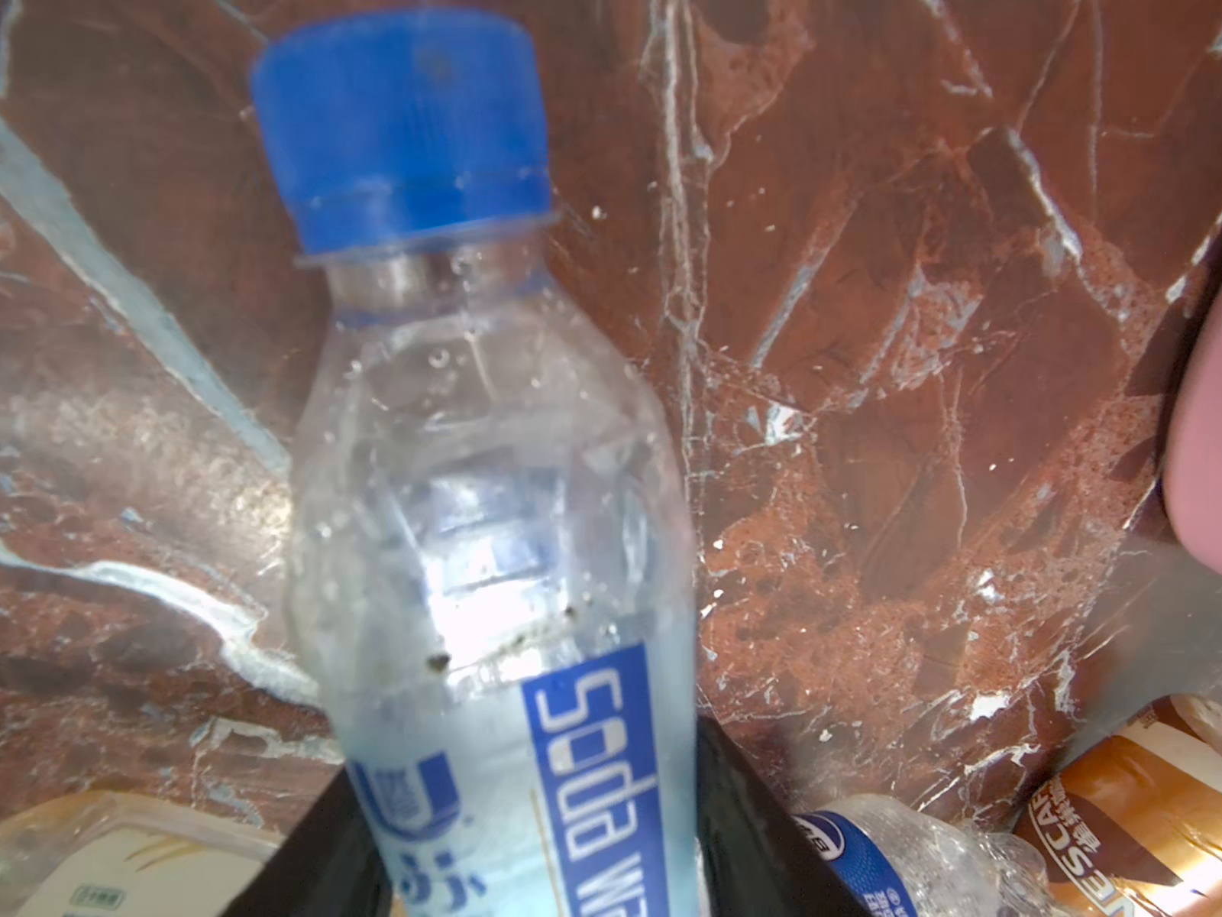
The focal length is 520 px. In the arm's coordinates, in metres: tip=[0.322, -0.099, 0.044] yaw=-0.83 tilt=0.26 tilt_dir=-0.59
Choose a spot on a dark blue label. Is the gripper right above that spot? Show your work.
Dark blue label: pixel (597, 807)
Where the gripper would land: (542, 755)
Offset right in the image ~ 0.002 m
Offset up in the image ~ 0.017 m (measured in the arm's xy plane; from this camera angle, the point appears below the landing spot)
Image right, in the arm's axes = (cos(yaw), sin(yaw)) = (cos(-0.83), sin(-0.83)) = (0.675, -0.738)
Image up, in the arm's axes = (-sin(yaw), cos(yaw)) = (0.738, 0.675)
Move = offset right * image right + offset up * image up = 0.002 * (0.675, -0.738) + 0.017 * (0.738, 0.675) = (0.014, 0.010) m
New position = tip + move = (0.322, -0.099) + (0.014, 0.010) = (0.336, -0.089) m
Length of the move = sqrt(0.014**2 + 0.010**2) = 0.017 m
Lined up (within 0.02 m)? 0.017 < 0.02, so yes
